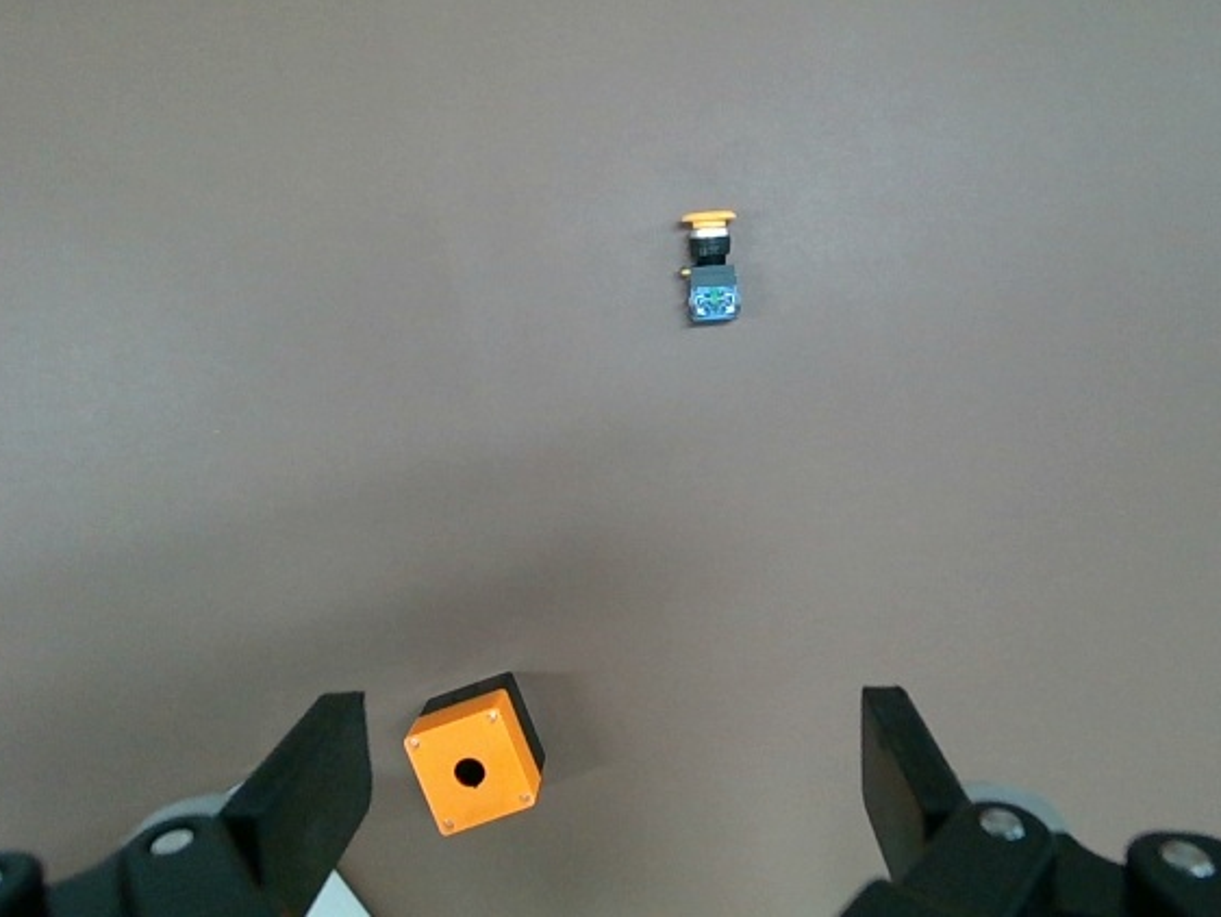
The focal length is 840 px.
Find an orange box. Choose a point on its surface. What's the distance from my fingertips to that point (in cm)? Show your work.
Where the fingertips would meet: at (614, 705), depth ≈ 16.4 cm
Orange box: at (474, 748), depth ≈ 58.8 cm
Ahead = object depth - fingertip depth = 58.8 - 16.4 = 42.4 cm
Right of the fingertips ≈ -12.6 cm
Down from the fingertips ≈ 18.6 cm
Total distance = sqrt(ahead^2 + right^2 + down^2) = sqrt(42.4^2 + (-12.6)^2 + 18.6^2) = 48.0 cm
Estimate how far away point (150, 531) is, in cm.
63.3
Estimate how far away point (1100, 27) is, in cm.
61.1
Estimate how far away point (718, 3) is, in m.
0.605
